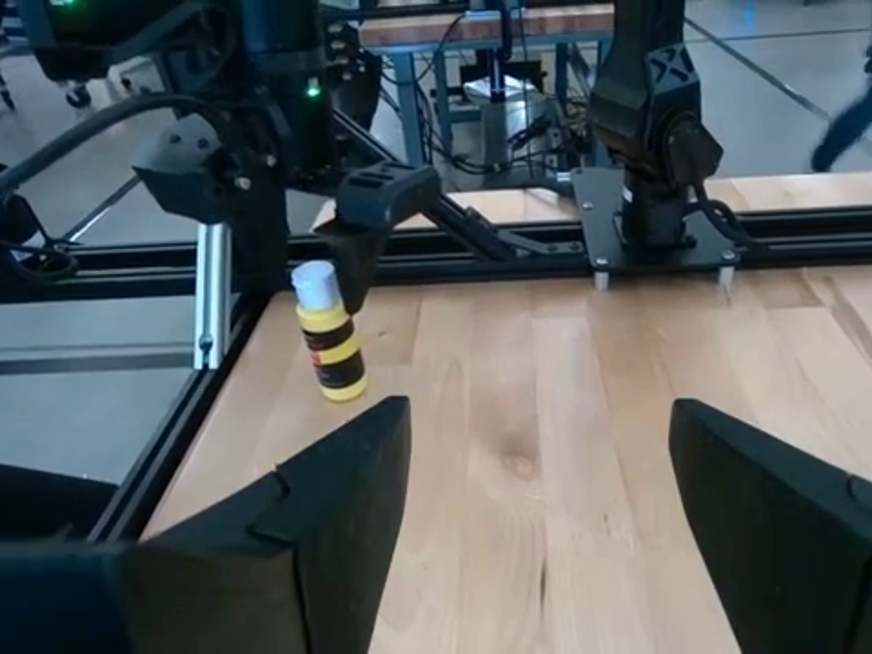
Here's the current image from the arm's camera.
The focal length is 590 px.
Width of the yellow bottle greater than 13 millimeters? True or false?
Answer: true
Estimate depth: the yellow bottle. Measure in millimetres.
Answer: 380
